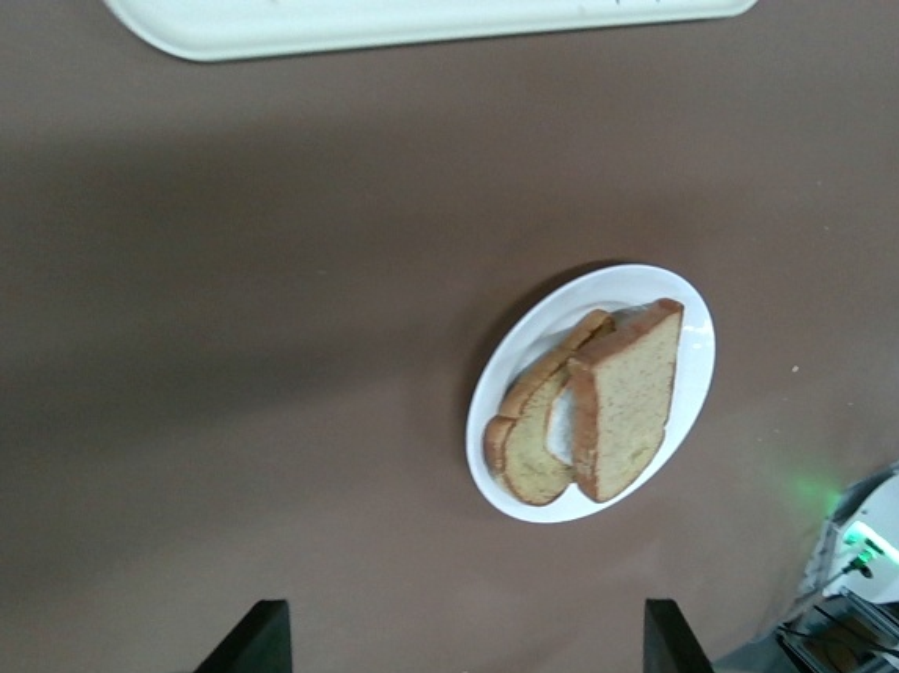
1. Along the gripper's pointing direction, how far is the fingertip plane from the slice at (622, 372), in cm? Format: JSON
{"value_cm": 24.9}
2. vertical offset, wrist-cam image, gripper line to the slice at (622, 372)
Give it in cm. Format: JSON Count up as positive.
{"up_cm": 4.8}
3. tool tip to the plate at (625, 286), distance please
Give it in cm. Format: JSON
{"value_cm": 31.4}
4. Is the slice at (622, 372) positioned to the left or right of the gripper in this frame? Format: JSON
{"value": "right"}
